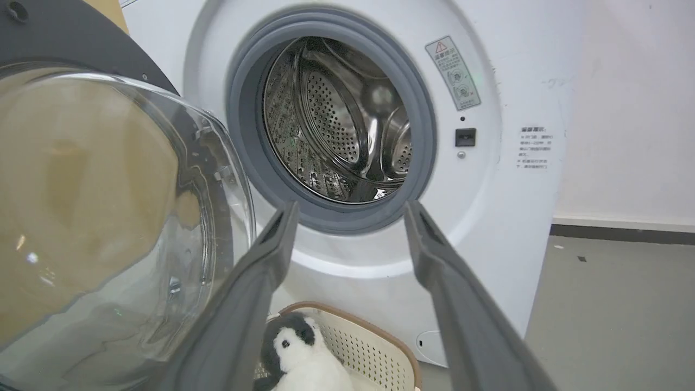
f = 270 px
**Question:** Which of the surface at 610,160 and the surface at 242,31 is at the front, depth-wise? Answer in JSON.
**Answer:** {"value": "surface at 242,31"}

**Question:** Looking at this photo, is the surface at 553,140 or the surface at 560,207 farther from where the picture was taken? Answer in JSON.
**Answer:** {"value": "surface at 560,207"}

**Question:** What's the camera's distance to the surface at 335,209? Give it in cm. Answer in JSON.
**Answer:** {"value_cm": 48.2}

